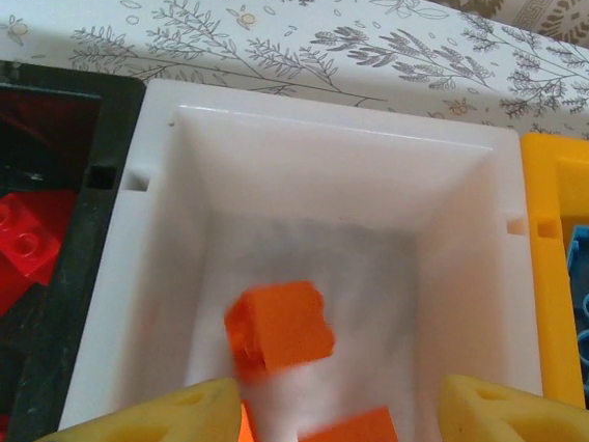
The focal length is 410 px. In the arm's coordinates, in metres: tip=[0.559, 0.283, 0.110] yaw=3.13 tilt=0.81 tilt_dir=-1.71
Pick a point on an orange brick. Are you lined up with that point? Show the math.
Orange brick: at (277, 330)
Spot straight below the gripper: (312, 396)
Error right in the picture ≈ -0.015 m
Error up in the picture ≈ 0.022 m
Picture right, in the arm's axes = (cos(yaw), sin(yaw)) = (cos(3.13), sin(3.13)) = (-1.000, 0.012)
Picture up, in the arm's axes = (-sin(yaw), cos(yaw)) = (-0.012, -1.000)
Move = error right · picture right + error up · picture up = -0.015 · (-1.000, 0.012) + 0.022 · (-0.012, -1.000) = (0.015, -0.022) m
Target = tip + move = (0.559, 0.283) + (0.015, -0.022) = (0.574, 0.261) m
Distance to move = √(0.015² + (-0.022)²) = 0.027 m
Lined up (within 0.02 m)? 0.027 ≥ 0.02, so no
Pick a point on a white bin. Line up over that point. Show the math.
White bin: at (395, 211)
Spot straight below the gripper: (312, 396)
Error right in the picture ≈ 0.035 m
Error up in the picture ≈ 0.075 m
Picture right, in the arm's axes = (cos(yaw), sin(yaw)) = (cos(3.13), sin(3.13)) = (-1.000, 0.012)
Picture up, in the arm's axes = (-sin(yaw), cos(yaw)) = (-0.012, -1.000)
Move = error right · picture right + error up · picture up = 0.035 · (-1.000, 0.012) + 0.075 · (-0.012, -1.000) = (-0.036, -0.075) m
Target = tip + move = (0.559, 0.283) + (-0.036, -0.075) = (0.523, 0.208) m
Distance to move = √((-0.036)² + (-0.075)²) = 0.083 m
Already lined up (within 0.02 m)? 0.083 ≥ 0.02, so no
